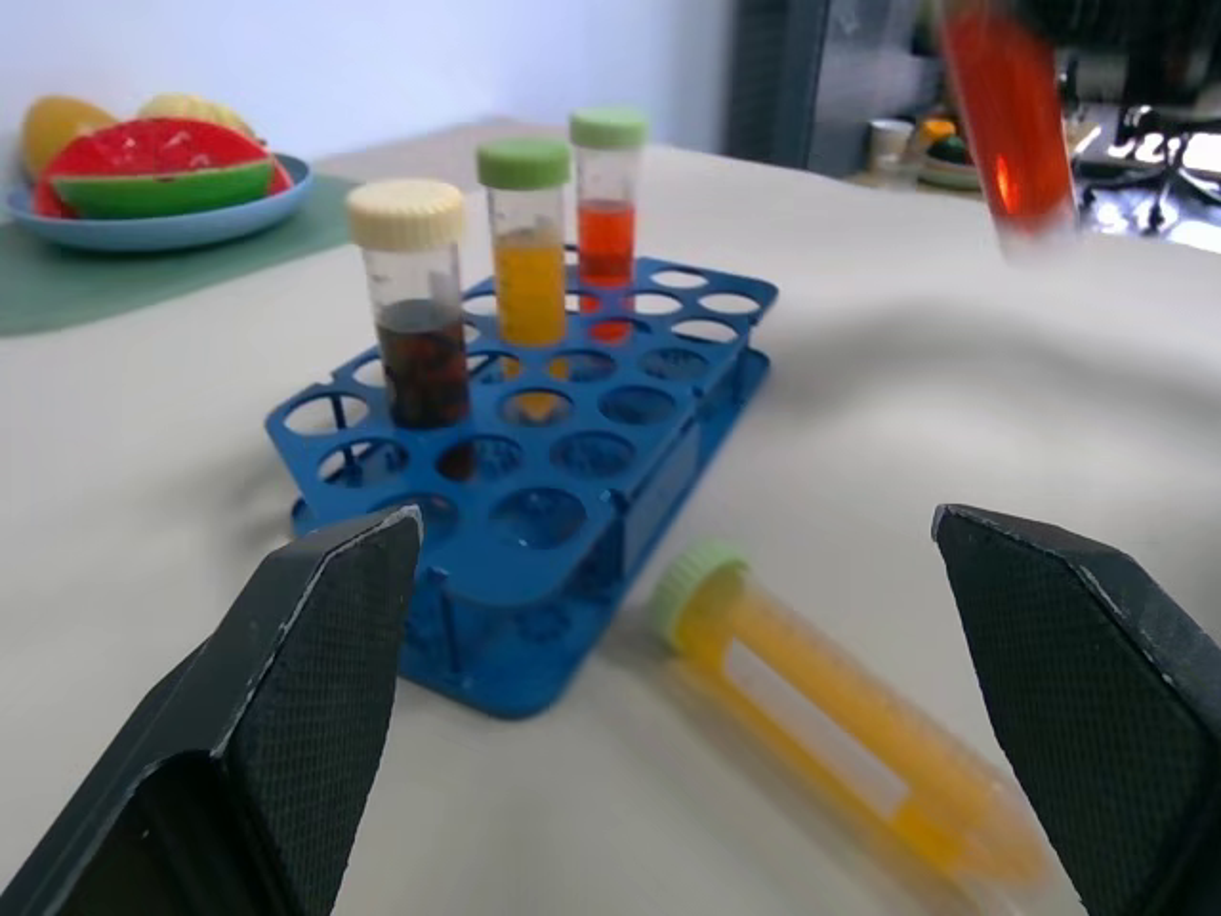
If the cream cap near (405, 214) tows the yellow tube behind it, which way is the pair heading in the image, left or right?
Options: right | left
left
Taking x to grow rightward, would the offset dx = x_centre - x_object for the yellow tube be positive or negative?
Options: positive | negative
negative
Zoomed in at the bottom of this image and scrolling up, which of the cream cap near (405, 214) or the yellow tube comes into view first?
Options: the cream cap | the yellow tube
the yellow tube
